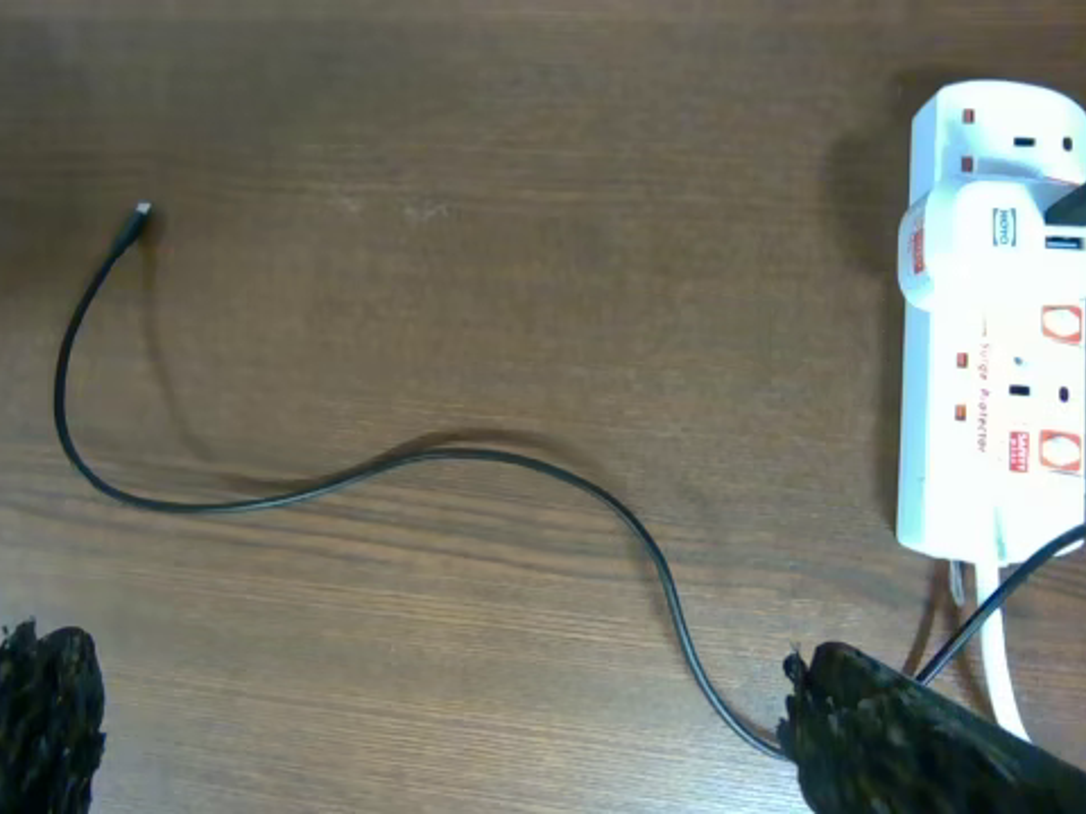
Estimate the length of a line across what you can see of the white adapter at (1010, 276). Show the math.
True size ≈ 20.7 cm
Opposite edges: (1008, 564), (1012, 85)
Apparent size = √((1012 − 1008)² + (564 − 85)²) = 479 px
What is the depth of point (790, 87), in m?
0.355
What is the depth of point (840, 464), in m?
0.329
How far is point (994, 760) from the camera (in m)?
0.064
